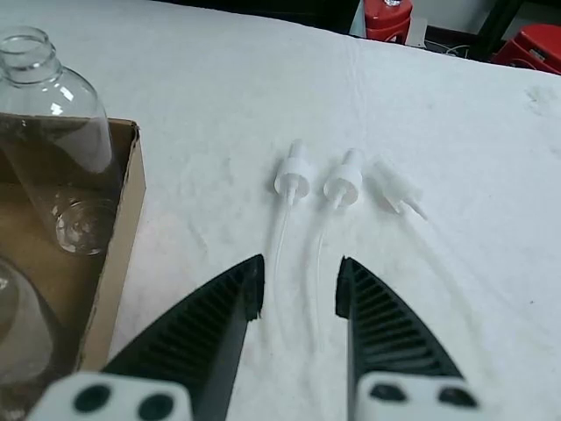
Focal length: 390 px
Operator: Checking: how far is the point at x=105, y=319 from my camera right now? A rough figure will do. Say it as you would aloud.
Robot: eighteen centimetres
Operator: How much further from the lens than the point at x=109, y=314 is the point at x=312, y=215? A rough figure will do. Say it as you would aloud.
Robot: eight centimetres
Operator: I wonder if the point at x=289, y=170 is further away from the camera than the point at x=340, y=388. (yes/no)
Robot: yes
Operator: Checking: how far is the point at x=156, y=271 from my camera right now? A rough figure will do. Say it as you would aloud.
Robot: twenty-two centimetres
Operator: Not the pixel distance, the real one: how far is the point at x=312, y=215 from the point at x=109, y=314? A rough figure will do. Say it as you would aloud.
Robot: thirteen centimetres
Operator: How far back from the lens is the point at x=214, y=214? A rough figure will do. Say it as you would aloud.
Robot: twenty-five centimetres
